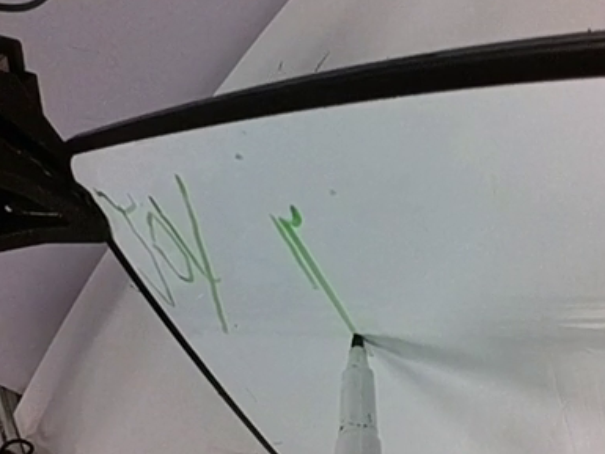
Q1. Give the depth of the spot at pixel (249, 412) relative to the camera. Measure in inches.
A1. roughly 9.5 inches

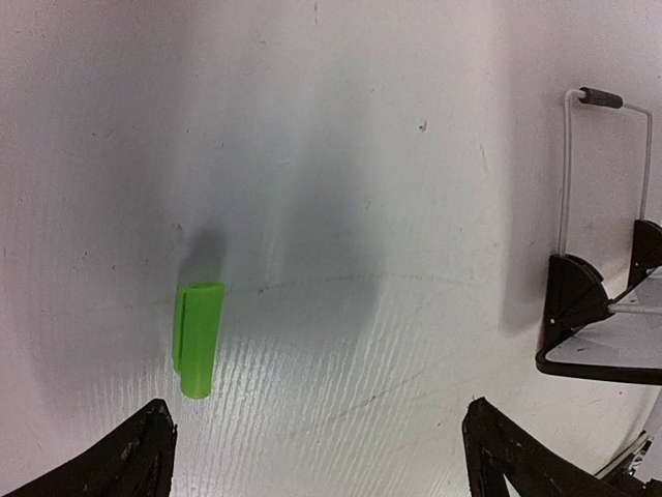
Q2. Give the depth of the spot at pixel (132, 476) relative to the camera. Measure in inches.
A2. roughly 2.6 inches

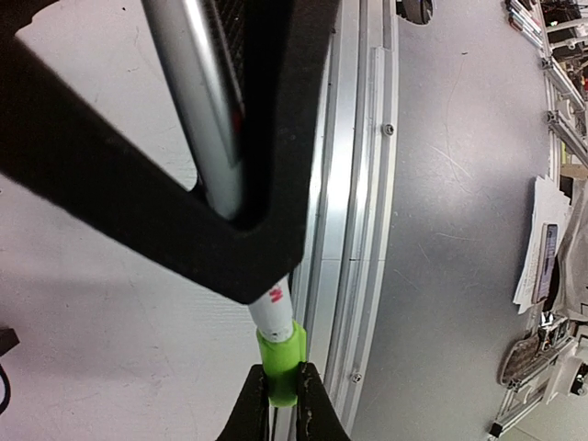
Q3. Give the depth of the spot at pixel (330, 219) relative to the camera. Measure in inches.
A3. roughly 10.3 inches

